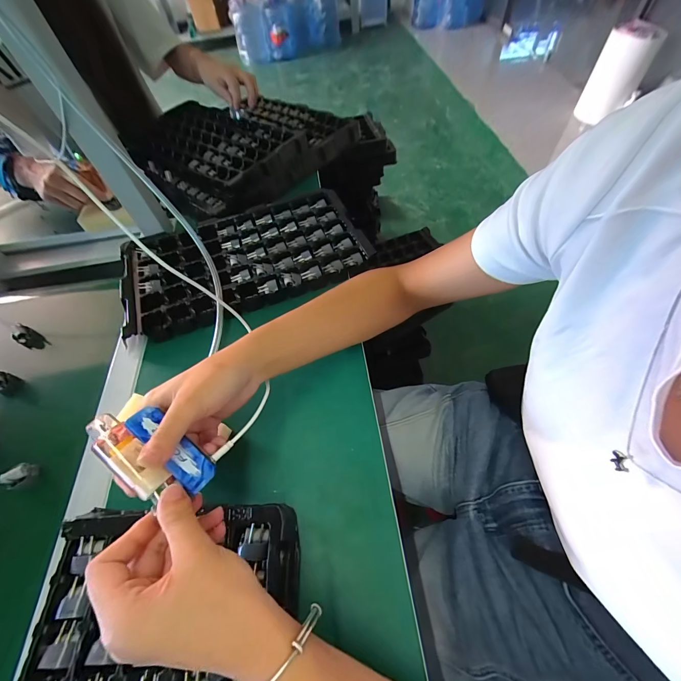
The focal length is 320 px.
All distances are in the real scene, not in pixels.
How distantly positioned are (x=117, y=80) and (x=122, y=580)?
2.830ft

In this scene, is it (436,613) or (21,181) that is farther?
(21,181)

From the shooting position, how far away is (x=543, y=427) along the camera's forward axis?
0.935ft

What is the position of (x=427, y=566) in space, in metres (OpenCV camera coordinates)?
(0.120, 0.313, 0.440)

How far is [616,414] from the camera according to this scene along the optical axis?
0.738ft

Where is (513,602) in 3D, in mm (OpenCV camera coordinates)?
(198, 300, 364)

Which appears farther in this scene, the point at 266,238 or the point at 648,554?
the point at 266,238

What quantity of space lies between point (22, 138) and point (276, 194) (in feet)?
1.97

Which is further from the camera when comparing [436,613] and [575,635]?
[436,613]

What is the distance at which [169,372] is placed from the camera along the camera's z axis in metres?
0.43

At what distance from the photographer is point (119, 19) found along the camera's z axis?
2.245ft

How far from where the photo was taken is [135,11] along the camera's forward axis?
667 mm

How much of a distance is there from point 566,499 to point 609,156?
0.835ft

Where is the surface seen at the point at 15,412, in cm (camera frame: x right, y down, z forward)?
(-43.8, 9.7, 42.7)

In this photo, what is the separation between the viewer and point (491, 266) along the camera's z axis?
29.3 centimetres

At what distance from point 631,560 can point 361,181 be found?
2.917ft

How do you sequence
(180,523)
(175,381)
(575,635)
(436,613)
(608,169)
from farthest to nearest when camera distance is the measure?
(436,613), (575,635), (175,381), (180,523), (608,169)

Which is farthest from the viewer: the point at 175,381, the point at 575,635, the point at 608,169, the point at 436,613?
the point at 436,613

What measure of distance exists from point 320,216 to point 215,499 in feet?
1.42

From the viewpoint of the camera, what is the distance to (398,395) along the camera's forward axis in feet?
1.77

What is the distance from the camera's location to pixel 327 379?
0.40 meters

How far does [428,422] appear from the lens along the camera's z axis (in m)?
0.49

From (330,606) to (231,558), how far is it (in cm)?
12.0
